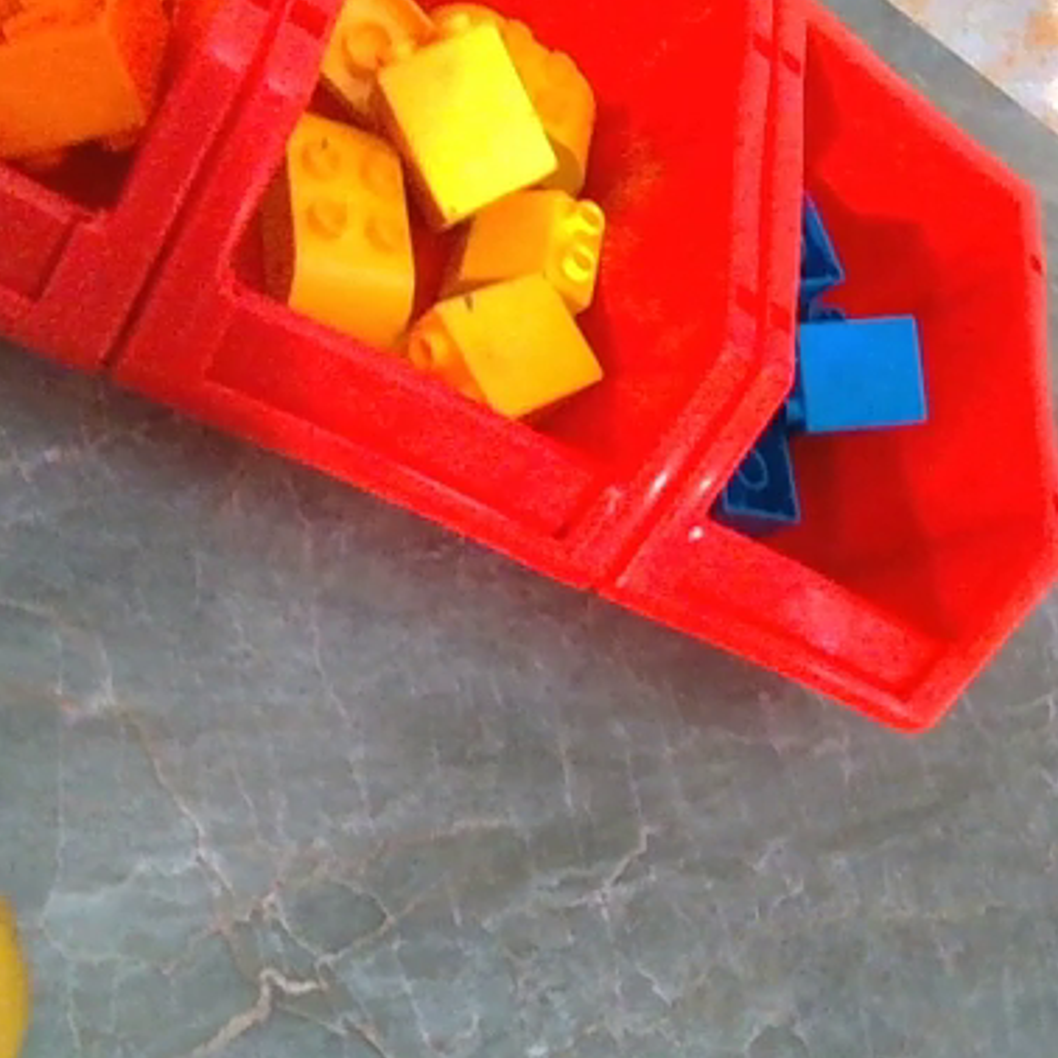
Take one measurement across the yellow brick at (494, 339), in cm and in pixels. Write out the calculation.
True size ≈ 3.3 cm
Edges: (472, 291), (528, 413)
Apparent size = sqrt((528 - 472)^2 + (413 - 291)^2) = 134 px
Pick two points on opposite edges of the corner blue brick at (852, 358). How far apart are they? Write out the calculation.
True size ≈ 3.2 cm
Edges: (849, 319), (858, 428)
Apparent size = sqrt((858 - 849)^2 + (428 - 319)^2) = 109 px
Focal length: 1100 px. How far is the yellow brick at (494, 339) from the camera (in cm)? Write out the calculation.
Depth = focal length * true size / apparent size = 1100 * 3.3 / 134 = 27.1 cm
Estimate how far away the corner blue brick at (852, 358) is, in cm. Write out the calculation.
Depth = focal length * true size / apparent size = 1100 * 3.2 / 109 = 32.3 cm
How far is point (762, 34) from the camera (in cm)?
29.5
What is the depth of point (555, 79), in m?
0.326
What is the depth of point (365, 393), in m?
0.229
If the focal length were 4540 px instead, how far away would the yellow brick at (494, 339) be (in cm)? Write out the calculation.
Depth = focal length * true size / apparent size = 4540 * 3.3 / 134 = 111.8 cm
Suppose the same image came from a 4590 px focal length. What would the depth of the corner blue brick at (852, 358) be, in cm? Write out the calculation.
Depth = focal length * true size / apparent size = 4590 * 3.2 / 109 = 134.8 cm
